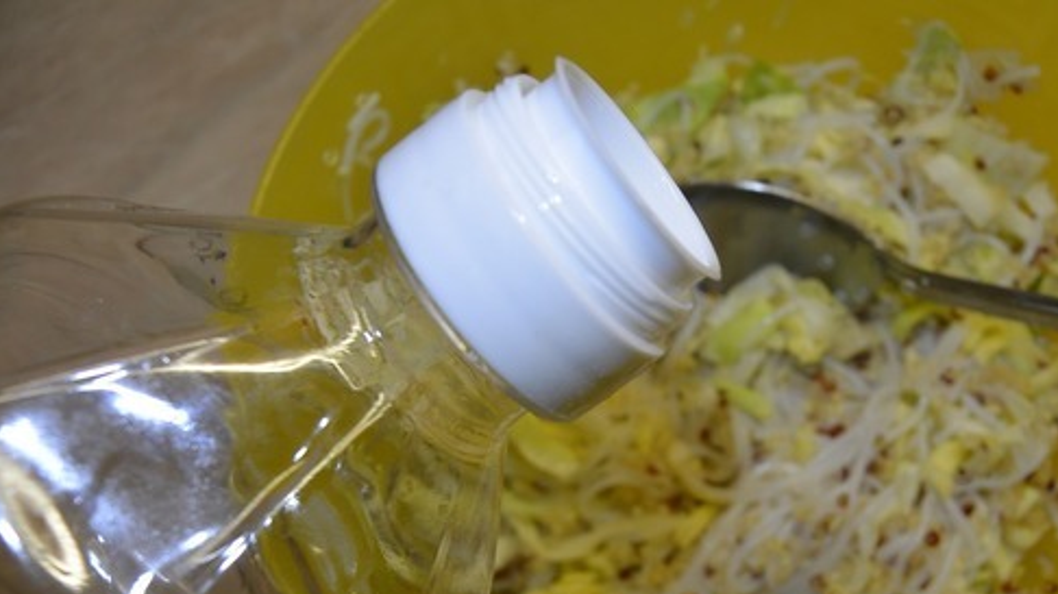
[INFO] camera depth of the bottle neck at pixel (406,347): 21.1 centimeters.
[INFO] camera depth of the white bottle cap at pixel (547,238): 18.7 centimeters.
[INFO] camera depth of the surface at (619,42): 28.9 centimeters.
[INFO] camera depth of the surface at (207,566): 22.2 centimeters.
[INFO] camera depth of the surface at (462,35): 27.8 centimeters.
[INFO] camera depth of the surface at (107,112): 29.8 centimeters.
